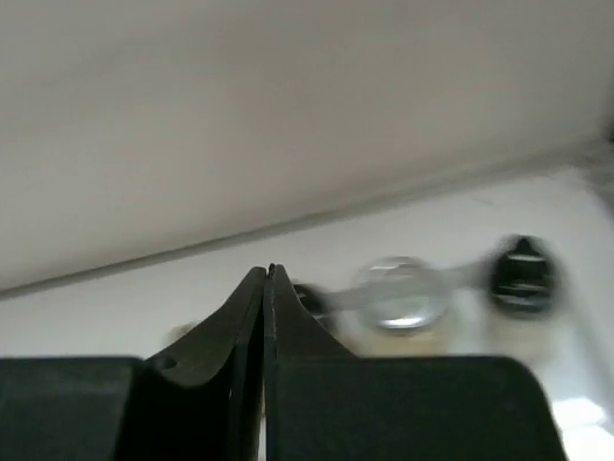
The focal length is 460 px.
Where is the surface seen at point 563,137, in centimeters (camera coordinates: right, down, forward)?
(29.6, -10.7, 53.8)

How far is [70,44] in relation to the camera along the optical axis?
0.434 metres

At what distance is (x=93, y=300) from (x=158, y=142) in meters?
0.263

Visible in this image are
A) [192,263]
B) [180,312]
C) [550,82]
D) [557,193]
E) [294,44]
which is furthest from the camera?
[192,263]

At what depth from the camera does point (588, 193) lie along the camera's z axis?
1.693 feet

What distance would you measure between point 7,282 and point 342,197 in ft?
1.862

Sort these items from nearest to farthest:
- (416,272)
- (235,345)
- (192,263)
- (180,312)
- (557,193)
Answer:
(235,345) < (416,272) < (557,193) < (180,312) < (192,263)

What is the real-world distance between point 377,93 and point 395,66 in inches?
1.38

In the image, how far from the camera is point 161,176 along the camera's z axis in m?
0.575

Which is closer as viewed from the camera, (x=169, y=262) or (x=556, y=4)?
(x=556, y=4)

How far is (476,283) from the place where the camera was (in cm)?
48.4

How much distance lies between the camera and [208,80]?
468mm

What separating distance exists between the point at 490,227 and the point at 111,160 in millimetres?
456

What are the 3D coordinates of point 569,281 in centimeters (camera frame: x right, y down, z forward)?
(25.6, 4.9, 46.1)

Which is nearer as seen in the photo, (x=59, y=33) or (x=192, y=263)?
(x=59, y=33)

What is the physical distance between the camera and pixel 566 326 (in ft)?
1.430

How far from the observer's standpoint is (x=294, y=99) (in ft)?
1.603

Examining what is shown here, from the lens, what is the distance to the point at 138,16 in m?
0.413

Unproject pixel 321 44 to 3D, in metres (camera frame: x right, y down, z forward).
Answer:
(0.014, -0.179, 0.440)

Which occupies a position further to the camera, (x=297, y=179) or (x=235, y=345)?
(x=297, y=179)

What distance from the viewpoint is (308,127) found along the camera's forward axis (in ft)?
1.702

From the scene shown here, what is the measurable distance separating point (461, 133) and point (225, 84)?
0.271m

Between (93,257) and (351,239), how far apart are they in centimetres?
41.6
